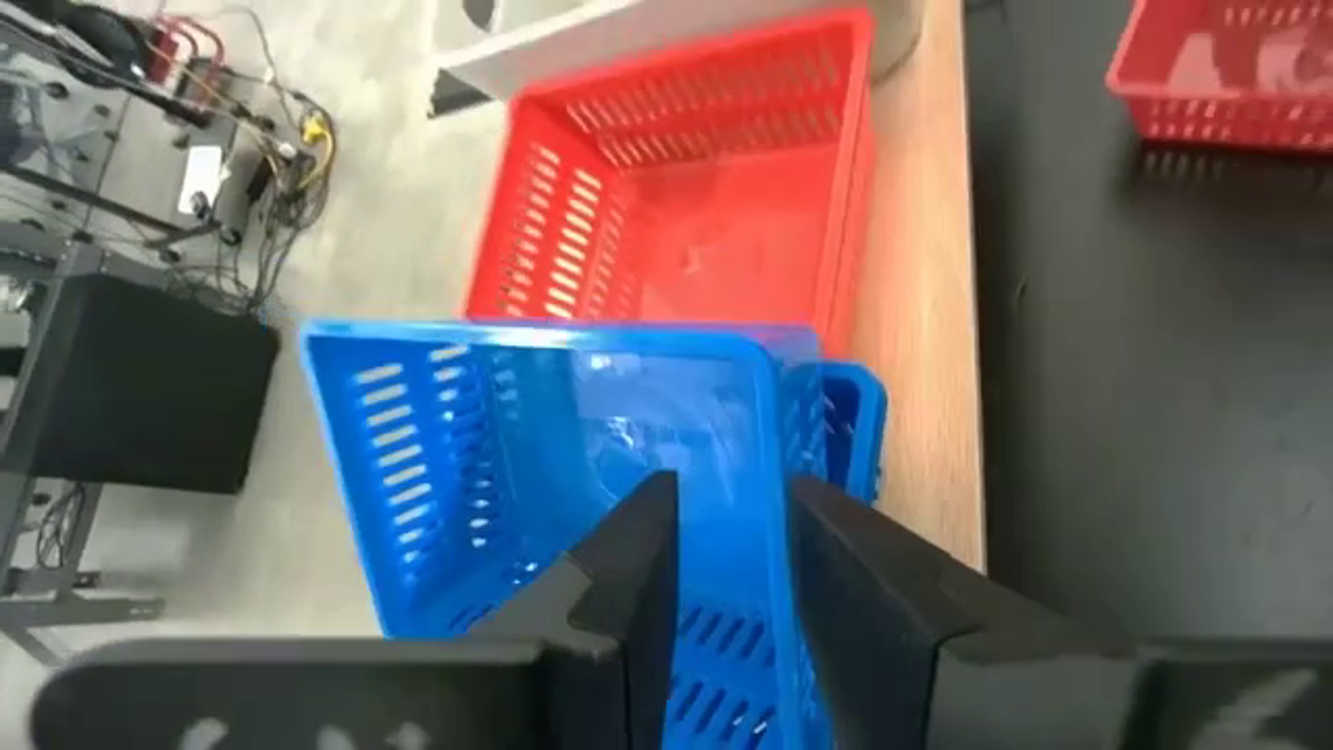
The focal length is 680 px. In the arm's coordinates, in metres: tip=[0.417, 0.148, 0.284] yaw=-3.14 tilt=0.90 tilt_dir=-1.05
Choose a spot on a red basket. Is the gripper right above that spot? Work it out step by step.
Red basket: at (667, 209)
Spot straight below the gripper: (995, 607)
Gap right in the picture ≈ -0.088 m
Gap up in the picture ≈ 0.167 m
Picture right, in the arm's axes = (cos(yaw), sin(yaw)) = (cos(-3.14), sin(-3.14)) = (-1.000, -0.002)
Picture up, in the arm's axes = (-sin(yaw), cos(yaw)) = (0.002, -1.000)
Move = gap right · picture right + gap up · picture up = -0.088 · (-1.000, -0.002) + 0.167 · (0.002, -1.000) = (0.088, -0.167) m
New position = tip + move = (0.417, 0.148) + (0.088, -0.167) = (0.505, -0.019) m
Length of the move = √(0.088² + (-0.167)²) = 0.189 m
Lined up (within 0.02 m)? 0.189 ≥ 0.02, so no
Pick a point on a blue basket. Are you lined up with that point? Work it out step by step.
Blue basket: at (521, 459)
Spot straight below the gripper: (995, 607)
Gap right in the picture ≈ -0.124 m
Gap up in the picture ≈ 0.044 m
Picture right, in the arm's axes = (cos(yaw), sin(yaw)) = (cos(-3.14), sin(-3.14)) = (-1.000, -0.002)
Picture up, in the arm's axes = (-sin(yaw), cos(yaw)) = (0.002, -1.000)
Move = gap right · picture right + gap up · picture up = -0.124 · (-1.000, -0.002) + 0.044 · (0.002, -1.000) = (0.124, -0.044) m
New position = tip + move = (0.417, 0.148) + (0.124, -0.044) = (0.541, 0.104) m
Length of the move = √(0.124² + (-0.044)²) = 0.132 m
Lined up (within 0.02 m)? 0.132 ≥ 0.02, so no
